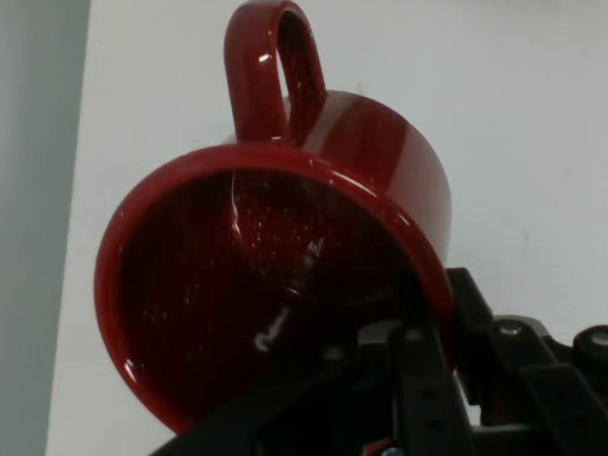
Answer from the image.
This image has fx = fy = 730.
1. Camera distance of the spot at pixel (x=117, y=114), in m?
0.44 m
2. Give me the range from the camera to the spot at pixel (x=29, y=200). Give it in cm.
58 cm
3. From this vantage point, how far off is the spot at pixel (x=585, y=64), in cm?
35 cm
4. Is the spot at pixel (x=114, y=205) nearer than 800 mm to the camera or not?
yes
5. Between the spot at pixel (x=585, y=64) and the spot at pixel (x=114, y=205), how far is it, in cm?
27 cm
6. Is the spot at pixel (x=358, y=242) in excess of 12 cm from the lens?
yes
